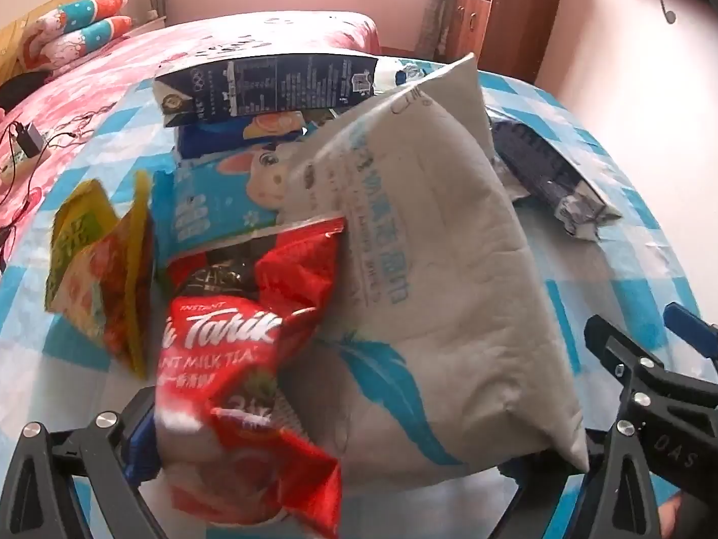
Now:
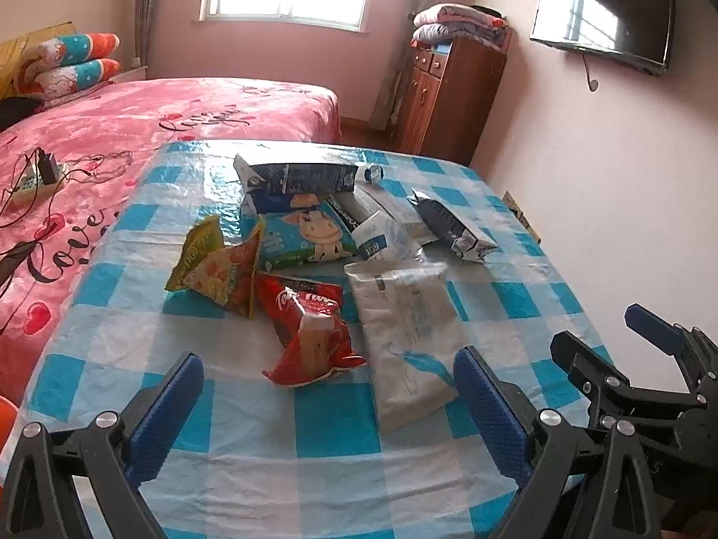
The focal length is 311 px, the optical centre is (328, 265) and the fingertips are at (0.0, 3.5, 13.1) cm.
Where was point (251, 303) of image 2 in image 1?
[132, 349]
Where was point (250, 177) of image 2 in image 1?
[164, 98]
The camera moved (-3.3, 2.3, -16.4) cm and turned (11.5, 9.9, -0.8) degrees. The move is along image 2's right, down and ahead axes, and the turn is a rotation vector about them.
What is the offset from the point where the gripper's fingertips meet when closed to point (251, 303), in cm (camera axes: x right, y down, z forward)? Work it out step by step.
In image 1: (132, 349)
Lens distortion: too large to triangulate
Depth ≈ 24.4 cm
Right of the camera ≈ -6.2 cm
Down from the camera ≈ 3.0 cm
Offset = (right, down, depth) - fingertips = (-6.2, 3.0, 24.4) - (0.0, 3.5, 13.1) = (-6.2, -0.5, 11.3) cm
Between the fingers? no
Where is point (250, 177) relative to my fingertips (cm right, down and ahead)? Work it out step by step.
In image 1: (164, 98)
Lens distortion: too large to triangulate
Depth ≈ 29.6 cm
Right of the camera ≈ -7.8 cm
Down from the camera ≈ -8.8 cm
Offset = (right, down, depth) - fingertips = (-7.8, -8.8, 29.6) - (0.0, 3.5, 13.1) = (-7.8, -12.3, 16.5) cm
Between the fingers? no
